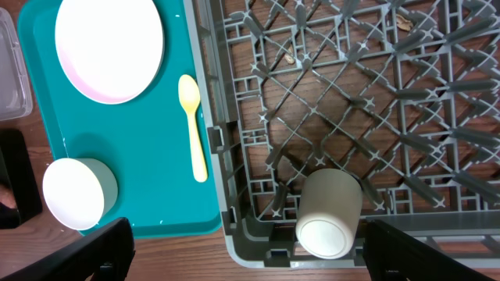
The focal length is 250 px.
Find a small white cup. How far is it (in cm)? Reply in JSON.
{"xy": [80, 186], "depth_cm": 39.8}
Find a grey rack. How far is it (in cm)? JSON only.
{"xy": [403, 137], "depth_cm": 30.4}
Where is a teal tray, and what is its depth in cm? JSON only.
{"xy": [130, 135], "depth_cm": 41.1}
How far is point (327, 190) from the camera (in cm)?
27.8
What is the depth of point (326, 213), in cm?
24.6
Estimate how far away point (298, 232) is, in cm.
26.2
